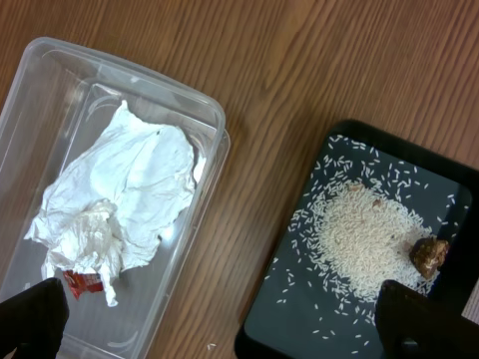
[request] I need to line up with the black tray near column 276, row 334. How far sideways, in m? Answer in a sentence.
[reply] The lateral move that lines the hand up with the black tray near column 276, row 334 is 0.063 meters right.
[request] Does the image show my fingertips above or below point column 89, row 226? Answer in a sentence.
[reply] In the image, the fingertips are below point column 89, row 226.
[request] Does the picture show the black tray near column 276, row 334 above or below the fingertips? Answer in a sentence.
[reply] The black tray near column 276, row 334 appears below the fingertips in the picture.
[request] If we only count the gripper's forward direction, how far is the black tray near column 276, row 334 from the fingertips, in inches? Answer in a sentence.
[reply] The approach-axis offset between the TCP and the black tray near column 276, row 334 is 7.3 inches.
